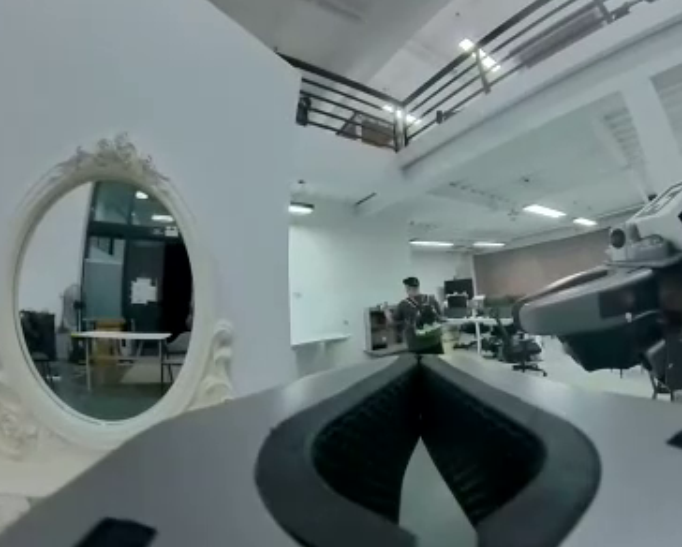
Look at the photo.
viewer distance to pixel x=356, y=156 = 2.8 m.
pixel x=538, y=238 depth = 4.5 m.
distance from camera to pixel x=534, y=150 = 2.1 m.
